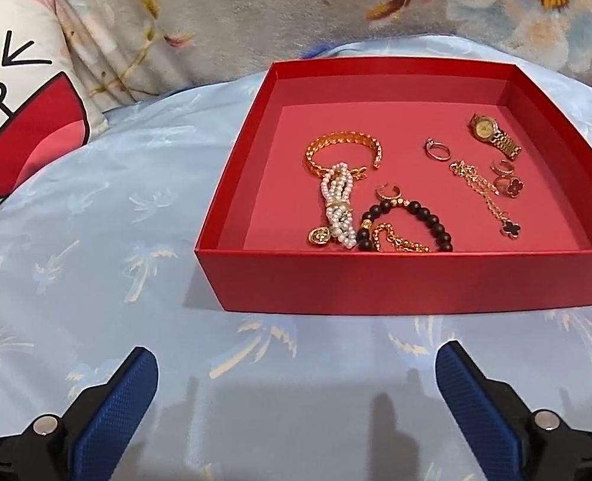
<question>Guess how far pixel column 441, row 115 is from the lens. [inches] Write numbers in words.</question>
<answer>Twelve inches</answer>
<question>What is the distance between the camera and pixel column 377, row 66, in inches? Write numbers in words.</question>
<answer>Twelve inches</answer>
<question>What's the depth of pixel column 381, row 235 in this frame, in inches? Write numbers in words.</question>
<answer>Nine inches</answer>
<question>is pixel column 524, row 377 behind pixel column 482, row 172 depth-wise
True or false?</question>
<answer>False</answer>
